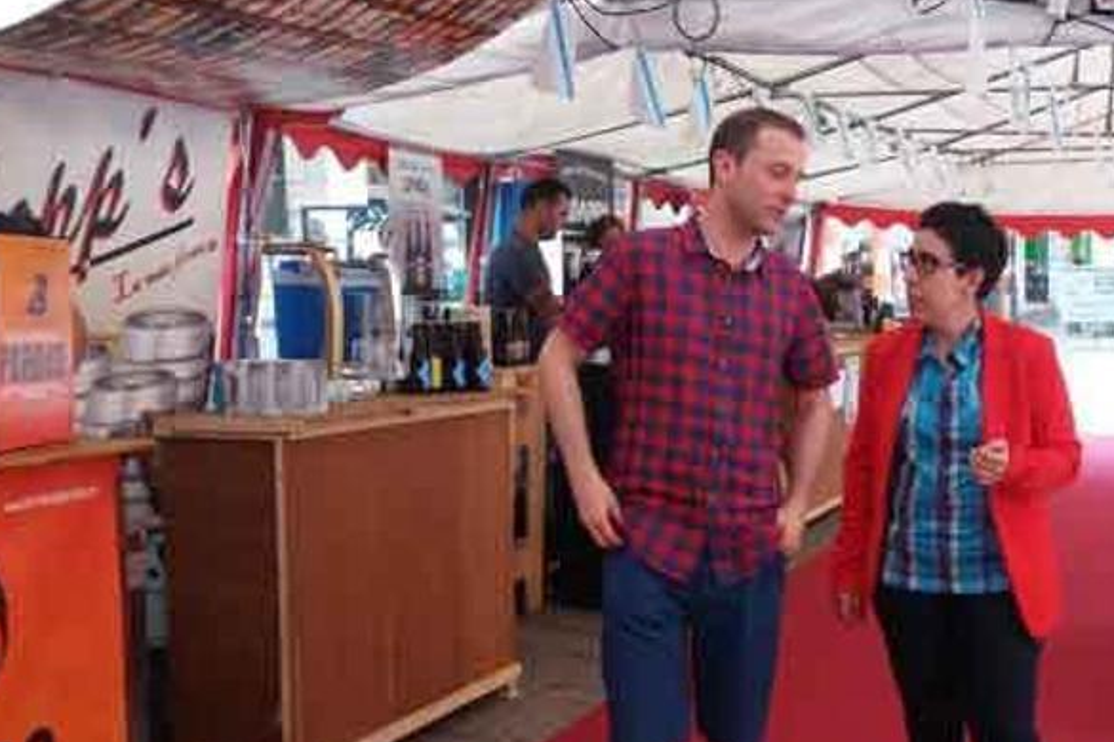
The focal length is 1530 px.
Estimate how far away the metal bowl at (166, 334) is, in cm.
395.1
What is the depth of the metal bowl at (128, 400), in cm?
375.2
